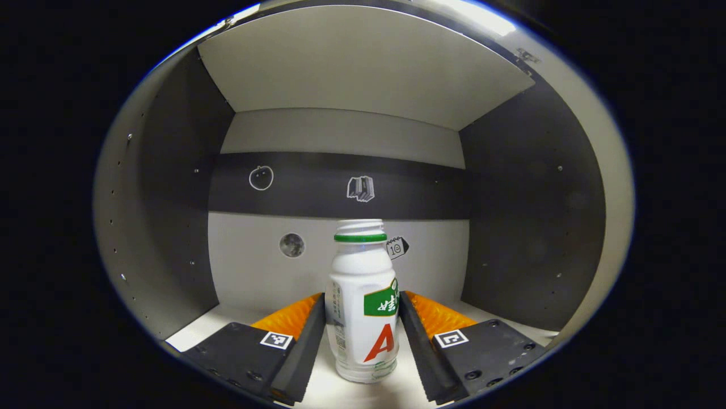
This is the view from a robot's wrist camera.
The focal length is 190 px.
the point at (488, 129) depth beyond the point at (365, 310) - 6.0in
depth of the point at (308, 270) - 10.1in
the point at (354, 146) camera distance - 11.4in
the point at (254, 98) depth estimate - 9.1in
